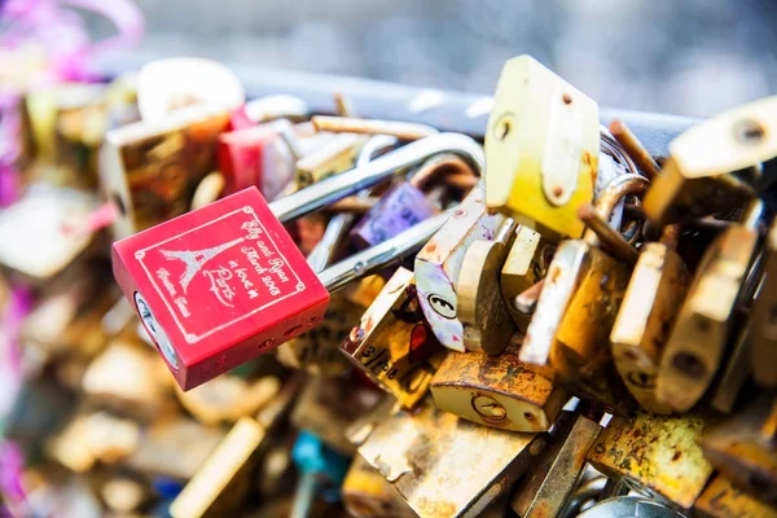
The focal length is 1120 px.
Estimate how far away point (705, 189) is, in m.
0.21
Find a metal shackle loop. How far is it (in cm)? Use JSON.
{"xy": [614, 198], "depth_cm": 22.8}
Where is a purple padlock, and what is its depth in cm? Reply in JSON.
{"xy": [411, 201], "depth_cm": 28.7}
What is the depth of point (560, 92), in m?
0.23
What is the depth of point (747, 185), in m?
0.21
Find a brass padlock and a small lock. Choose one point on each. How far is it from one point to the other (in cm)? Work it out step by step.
Brass padlock: at (583, 312), depth ≈ 21.6 cm
Small lock: at (253, 268), depth ≈ 24.3 cm
Offset in the image plane ≈ 6.7 cm
Depth offset = 24.3 − 21.6 = 2.7 cm
Distance = √(offset in the image plane² + depth offset²) = √(6.7² + 2.7²) = 7.2 cm
